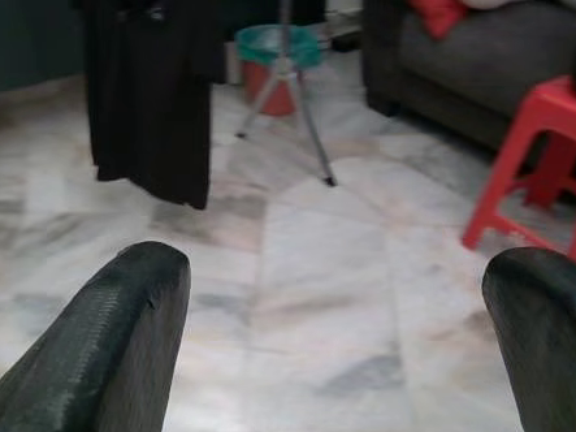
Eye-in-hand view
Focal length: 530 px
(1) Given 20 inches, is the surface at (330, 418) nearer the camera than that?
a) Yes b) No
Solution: b
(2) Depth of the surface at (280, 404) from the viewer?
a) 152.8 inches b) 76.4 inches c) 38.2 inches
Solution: c
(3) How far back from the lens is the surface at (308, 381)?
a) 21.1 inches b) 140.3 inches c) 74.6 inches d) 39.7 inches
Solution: d
